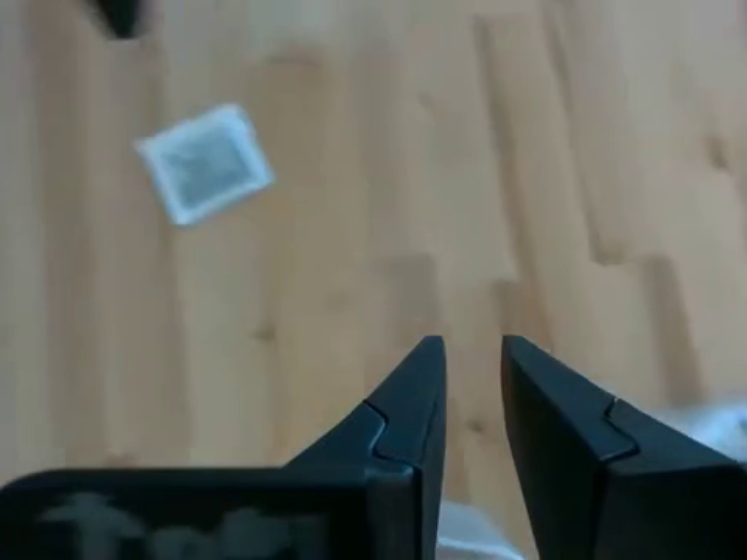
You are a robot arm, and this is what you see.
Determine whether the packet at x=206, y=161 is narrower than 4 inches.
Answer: Yes.
